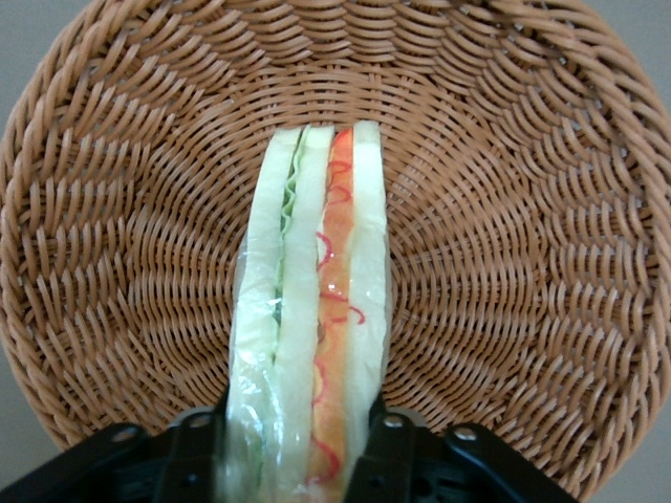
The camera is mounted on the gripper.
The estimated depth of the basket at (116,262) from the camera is 21.1 centimetres.
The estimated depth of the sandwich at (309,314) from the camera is 13.3 centimetres.
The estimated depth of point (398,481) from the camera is 8.5 centimetres.
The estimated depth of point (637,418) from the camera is 17.2 centimetres.
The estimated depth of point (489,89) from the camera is 17.5 centimetres.
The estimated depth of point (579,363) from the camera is 19.1 centimetres.
